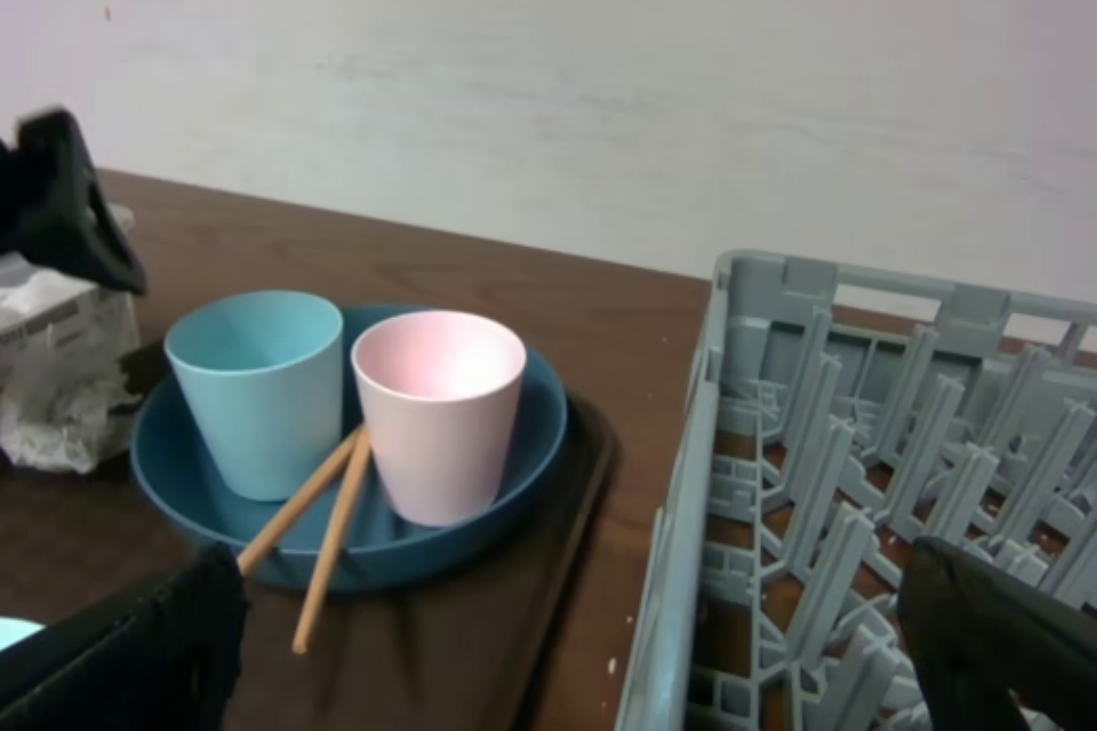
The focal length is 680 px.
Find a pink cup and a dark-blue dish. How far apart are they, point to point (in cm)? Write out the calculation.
Pink cup: at (439, 358), depth ≈ 32.7 cm
Dark-blue dish: at (398, 552), depth ≈ 26.6 cm
Gap across the image ≈ 7.6 cm
Depth gap = 32.7 - 26.6 = 6.1 cm
Total distance = sqrt(gap across the image^2 + depth gap^2) = sqrt(7.6^2 + 6.1^2) = 9.7 cm
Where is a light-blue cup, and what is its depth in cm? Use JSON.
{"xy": [253, 347], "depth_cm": 33.2}
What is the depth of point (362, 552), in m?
0.262
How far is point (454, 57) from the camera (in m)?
0.578
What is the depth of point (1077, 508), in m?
0.345
